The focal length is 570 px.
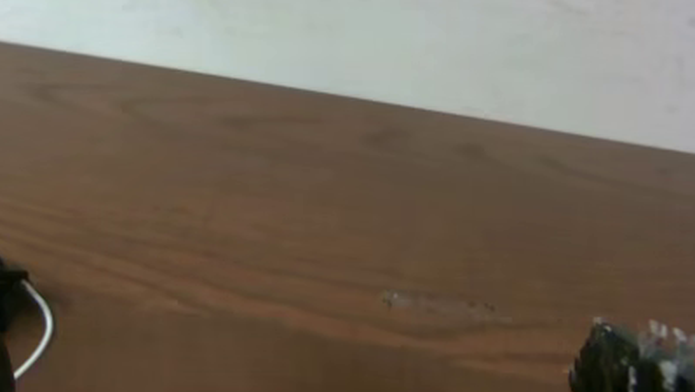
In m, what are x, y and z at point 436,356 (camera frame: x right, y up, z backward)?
(0.049, -0.090, -0.326)

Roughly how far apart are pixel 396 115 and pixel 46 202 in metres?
0.341

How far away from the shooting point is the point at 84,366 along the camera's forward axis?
277 mm

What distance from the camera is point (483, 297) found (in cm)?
37.6

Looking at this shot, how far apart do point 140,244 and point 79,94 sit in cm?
23.8

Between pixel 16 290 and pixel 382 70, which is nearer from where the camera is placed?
pixel 16 290

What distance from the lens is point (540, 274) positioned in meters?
0.407

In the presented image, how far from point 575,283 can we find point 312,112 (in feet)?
0.924

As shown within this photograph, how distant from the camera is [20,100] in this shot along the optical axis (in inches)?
19.24

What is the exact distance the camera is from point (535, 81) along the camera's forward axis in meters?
0.581

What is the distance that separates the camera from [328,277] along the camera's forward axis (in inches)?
14.34

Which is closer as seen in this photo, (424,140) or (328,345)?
(328,345)

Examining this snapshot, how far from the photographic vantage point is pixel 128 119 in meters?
0.492

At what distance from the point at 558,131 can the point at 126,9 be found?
0.464 m

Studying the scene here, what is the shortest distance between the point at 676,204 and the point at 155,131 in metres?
0.457

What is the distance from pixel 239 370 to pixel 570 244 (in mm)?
272

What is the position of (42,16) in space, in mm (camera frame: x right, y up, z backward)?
(-324, 191, -563)

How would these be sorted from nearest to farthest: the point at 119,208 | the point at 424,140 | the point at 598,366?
the point at 598,366
the point at 119,208
the point at 424,140

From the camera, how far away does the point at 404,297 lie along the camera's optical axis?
363mm

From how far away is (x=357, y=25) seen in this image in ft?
1.813

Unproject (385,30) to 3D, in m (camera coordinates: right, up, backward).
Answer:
(0.036, 0.162, -0.555)

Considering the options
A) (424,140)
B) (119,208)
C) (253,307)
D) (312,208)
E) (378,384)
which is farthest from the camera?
(424,140)

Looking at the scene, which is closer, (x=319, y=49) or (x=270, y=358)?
(x=270, y=358)
